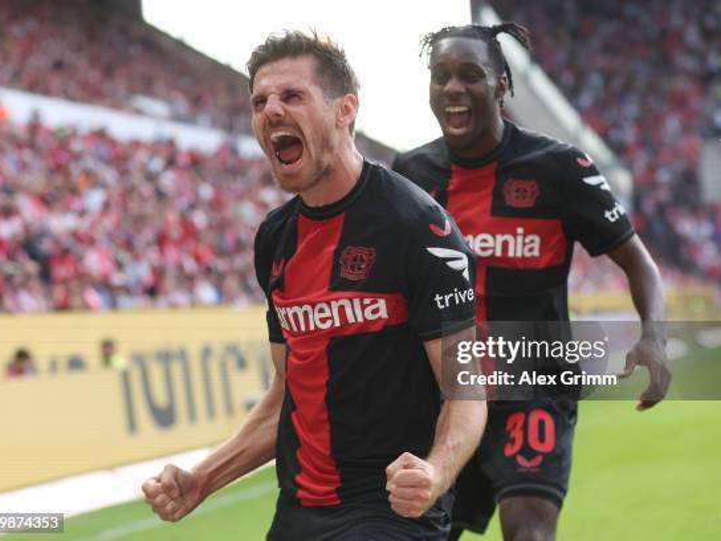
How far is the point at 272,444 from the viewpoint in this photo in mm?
3594

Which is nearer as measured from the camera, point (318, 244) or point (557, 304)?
point (318, 244)

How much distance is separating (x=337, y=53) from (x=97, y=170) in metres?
15.1

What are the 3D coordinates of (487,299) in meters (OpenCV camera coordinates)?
(0.49, 0.11, 4.68)

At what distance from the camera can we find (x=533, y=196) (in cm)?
473

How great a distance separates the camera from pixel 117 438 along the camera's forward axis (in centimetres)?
1095

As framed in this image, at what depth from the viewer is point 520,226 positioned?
472 cm

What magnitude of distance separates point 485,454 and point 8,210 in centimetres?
1098

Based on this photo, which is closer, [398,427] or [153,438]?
[398,427]

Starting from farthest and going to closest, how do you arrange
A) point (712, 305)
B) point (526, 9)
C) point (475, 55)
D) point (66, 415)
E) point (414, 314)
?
point (526, 9) → point (712, 305) → point (66, 415) → point (475, 55) → point (414, 314)

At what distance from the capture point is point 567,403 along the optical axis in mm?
4635

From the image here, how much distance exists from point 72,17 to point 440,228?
26.4 m

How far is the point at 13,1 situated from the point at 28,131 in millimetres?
9591

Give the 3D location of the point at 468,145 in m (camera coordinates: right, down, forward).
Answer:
(0.42, -0.49, 4.73)

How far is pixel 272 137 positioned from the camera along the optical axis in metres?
3.14

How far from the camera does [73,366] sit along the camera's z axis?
1264cm

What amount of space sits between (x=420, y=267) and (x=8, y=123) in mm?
15522

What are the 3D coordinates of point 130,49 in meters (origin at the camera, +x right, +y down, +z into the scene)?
(-5.45, -5.23, 28.69)

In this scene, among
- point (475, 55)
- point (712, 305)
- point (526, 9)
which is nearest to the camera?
point (475, 55)

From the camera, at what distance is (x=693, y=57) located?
39.1 meters

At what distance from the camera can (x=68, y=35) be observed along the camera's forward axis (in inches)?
1049

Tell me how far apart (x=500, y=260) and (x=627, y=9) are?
3821cm

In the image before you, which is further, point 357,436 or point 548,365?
point 548,365
